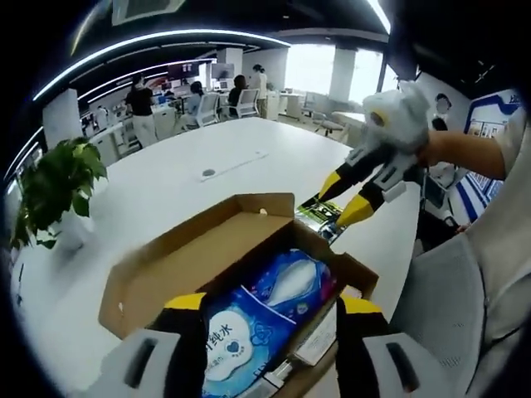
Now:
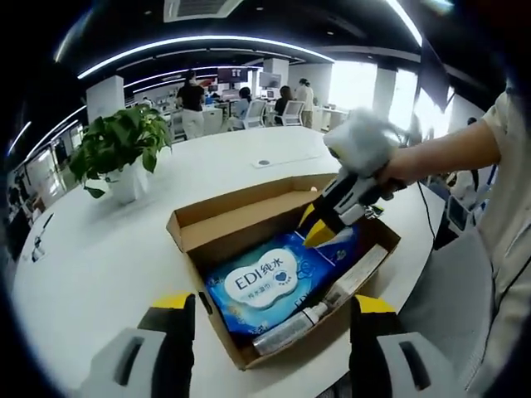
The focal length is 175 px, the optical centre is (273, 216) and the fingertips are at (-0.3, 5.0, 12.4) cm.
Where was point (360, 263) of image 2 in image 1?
[325, 322]
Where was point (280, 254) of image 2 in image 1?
[227, 318]
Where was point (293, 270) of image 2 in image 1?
[246, 337]
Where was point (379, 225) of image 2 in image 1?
[348, 263]
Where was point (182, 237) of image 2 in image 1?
[123, 307]
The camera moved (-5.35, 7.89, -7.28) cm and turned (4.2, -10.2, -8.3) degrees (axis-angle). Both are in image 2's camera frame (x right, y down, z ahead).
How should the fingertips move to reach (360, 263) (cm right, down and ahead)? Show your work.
Same point in image 1: (325, 322)
Lens distortion: too large to triangulate
Depth by eye: about 22.6 cm
Right of the camera: about 12.6 cm
Down from the camera: about 6.8 cm
Offset = (right, down, depth) - fingertips = (12.6, 6.8, 22.6) - (-0.3, 5.0, 12.4) = (12.9, 1.8, 10.2) cm
Would the fingertips close on that exact spot? no
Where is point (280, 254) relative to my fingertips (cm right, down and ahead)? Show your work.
Same point in image 1: (227, 318)
Lens distortion: too large to triangulate
Depth by eye: about 26.3 cm
Right of the camera: about 0.9 cm
Down from the camera: about 5.7 cm
Offset = (right, down, depth) - fingertips = (0.9, 5.7, 26.3) - (-0.3, 5.0, 12.4) = (1.2, 0.7, 13.9) cm
Would the fingertips close on that exact spot? no
